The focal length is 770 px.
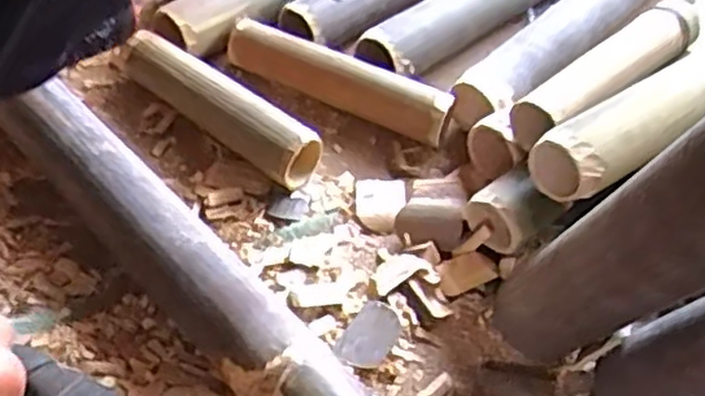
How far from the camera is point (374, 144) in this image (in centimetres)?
72.5

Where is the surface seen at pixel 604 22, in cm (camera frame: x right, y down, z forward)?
(26.9, -18.7, 81.1)

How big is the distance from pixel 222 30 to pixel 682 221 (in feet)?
1.710

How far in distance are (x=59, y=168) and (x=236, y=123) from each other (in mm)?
150

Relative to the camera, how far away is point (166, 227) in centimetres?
55.5

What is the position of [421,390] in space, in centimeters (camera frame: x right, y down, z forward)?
(4.9, 13.8, 55.6)

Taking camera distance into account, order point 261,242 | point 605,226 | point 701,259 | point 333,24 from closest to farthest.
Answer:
point 701,259, point 605,226, point 261,242, point 333,24

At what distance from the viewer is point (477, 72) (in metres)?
0.729

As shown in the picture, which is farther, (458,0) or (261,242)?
(458,0)

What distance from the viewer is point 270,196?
2.196 feet

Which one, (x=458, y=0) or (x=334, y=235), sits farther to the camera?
(x=458, y=0)

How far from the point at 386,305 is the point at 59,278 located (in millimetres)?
257

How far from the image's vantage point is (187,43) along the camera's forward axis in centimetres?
74.1

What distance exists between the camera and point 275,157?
646 millimetres

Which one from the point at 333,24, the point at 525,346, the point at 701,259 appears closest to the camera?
the point at 701,259

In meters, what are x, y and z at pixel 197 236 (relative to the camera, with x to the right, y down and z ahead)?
(-0.111, 0.028, 0.552)

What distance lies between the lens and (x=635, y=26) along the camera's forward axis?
696mm

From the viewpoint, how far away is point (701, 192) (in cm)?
35.6

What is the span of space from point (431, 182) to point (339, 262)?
0.376ft

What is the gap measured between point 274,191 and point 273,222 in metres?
0.033

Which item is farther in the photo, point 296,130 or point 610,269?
point 296,130

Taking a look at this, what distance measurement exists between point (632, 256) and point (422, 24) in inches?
16.19

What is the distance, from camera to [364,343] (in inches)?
22.51
